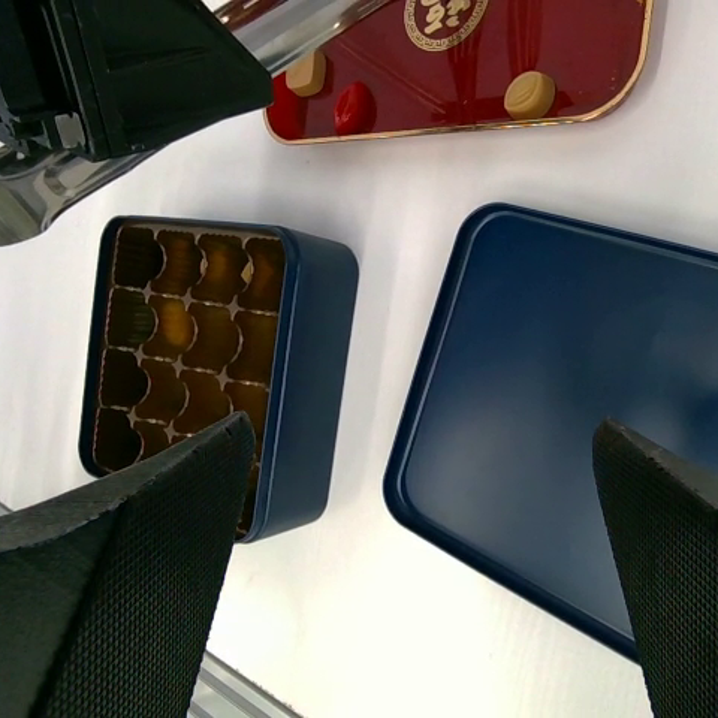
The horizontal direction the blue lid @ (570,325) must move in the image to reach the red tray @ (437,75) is left.
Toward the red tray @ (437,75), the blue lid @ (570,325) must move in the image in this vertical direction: up.
